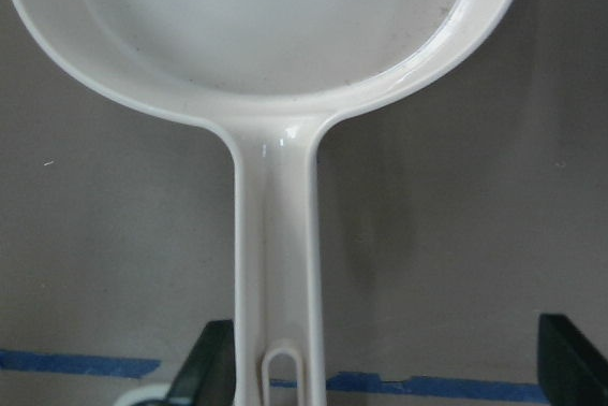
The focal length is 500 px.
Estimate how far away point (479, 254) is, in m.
0.279
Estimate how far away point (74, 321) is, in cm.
27.5
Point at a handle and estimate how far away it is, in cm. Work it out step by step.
Pixel: (277, 314)
Edge pixels: (235, 263), (319, 262)
Span in the image = sqrt((319 - 235)^2 + (263 - 262)^2) = 84 px
Real span: about 3.7 cm
Distance from the camera = focal length * real span / span in the image = 500 * 3.7 / 84 = 22.0 cm
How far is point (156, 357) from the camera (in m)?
0.278
